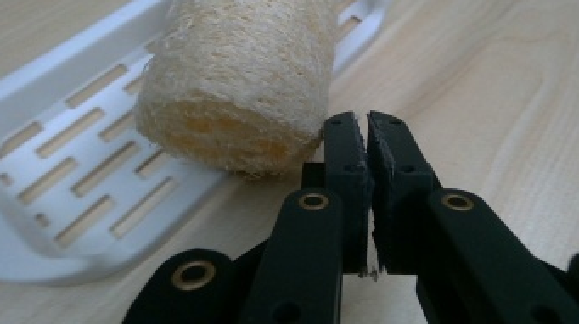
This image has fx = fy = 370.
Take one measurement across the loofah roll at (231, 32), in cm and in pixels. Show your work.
Real size ≈ 4.5 cm
Edge pixels: (168, 20), (333, 53)
Size in pixels = √((333 - 168)² + (53 - 20)²) = 168 px
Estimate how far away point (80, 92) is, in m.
0.125
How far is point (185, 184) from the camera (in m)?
0.113
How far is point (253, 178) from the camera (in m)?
0.120
